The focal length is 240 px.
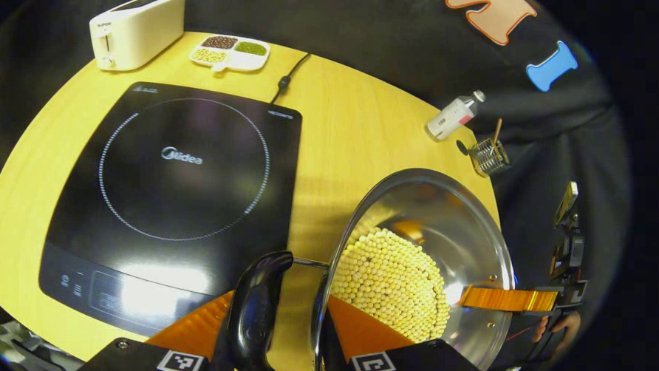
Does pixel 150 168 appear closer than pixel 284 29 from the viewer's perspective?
Yes

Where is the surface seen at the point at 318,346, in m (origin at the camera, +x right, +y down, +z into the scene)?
(-0.001, 0.088, 0.090)

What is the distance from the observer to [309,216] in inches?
12.06

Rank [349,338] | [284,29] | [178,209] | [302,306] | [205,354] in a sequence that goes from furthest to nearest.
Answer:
[284,29] > [302,306] > [178,209] > [349,338] > [205,354]

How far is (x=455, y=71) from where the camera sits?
49.6 cm

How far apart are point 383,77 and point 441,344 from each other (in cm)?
66.0

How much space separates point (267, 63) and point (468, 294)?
58.2 cm

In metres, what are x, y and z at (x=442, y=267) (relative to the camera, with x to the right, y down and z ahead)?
(0.141, 0.106, 0.247)

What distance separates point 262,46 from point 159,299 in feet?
1.879

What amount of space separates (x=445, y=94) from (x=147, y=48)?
74.1cm

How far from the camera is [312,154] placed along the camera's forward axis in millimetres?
371

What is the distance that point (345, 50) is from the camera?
50.8cm

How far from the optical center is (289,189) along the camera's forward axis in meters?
0.271

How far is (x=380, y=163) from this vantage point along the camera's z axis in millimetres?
433

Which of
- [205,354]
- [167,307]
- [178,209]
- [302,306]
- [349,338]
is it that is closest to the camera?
[205,354]

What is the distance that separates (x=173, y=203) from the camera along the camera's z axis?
19.9 cm

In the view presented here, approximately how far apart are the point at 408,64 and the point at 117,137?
2.089 ft

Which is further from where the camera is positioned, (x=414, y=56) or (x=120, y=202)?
(x=414, y=56)

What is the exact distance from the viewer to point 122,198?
17.1 centimetres

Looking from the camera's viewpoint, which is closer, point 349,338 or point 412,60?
point 349,338

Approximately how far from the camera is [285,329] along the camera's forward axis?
20.8 centimetres

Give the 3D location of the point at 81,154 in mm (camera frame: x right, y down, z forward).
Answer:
(-285, -51, 159)

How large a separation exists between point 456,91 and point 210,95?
2.060 feet
